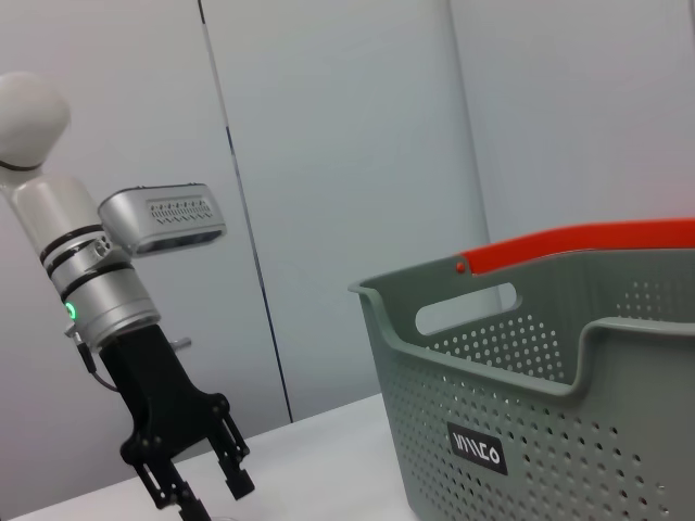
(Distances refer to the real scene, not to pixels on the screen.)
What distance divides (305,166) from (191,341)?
10.86 inches

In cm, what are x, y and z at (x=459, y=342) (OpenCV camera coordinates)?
(9.5, 7.3, 59.5)

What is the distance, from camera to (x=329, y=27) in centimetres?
86.6

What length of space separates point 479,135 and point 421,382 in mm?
546

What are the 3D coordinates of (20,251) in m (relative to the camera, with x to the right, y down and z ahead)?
(-0.404, -0.013, 0.802)

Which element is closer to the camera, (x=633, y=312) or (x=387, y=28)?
(x=633, y=312)

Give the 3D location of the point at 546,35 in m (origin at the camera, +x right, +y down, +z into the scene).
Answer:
(0.210, -0.248, 0.725)

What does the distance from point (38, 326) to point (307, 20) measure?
0.513 meters

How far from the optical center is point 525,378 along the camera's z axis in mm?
331

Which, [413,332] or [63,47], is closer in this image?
[413,332]

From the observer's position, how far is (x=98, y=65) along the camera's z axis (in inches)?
31.68

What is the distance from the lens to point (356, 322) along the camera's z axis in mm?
919

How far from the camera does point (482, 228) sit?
3.107 ft

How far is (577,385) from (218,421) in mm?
306

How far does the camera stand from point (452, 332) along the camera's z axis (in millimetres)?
592

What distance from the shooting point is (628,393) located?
0.277 meters

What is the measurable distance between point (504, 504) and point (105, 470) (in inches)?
25.29

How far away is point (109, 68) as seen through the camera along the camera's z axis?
0.808 m

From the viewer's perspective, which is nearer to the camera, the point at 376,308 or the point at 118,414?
the point at 376,308

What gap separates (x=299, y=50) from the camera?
2.822 feet

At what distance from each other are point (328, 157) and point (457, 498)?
55.5 cm

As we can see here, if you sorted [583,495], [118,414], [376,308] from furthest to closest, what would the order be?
[118,414], [376,308], [583,495]

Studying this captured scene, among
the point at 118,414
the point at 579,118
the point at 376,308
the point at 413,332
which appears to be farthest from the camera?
the point at 118,414
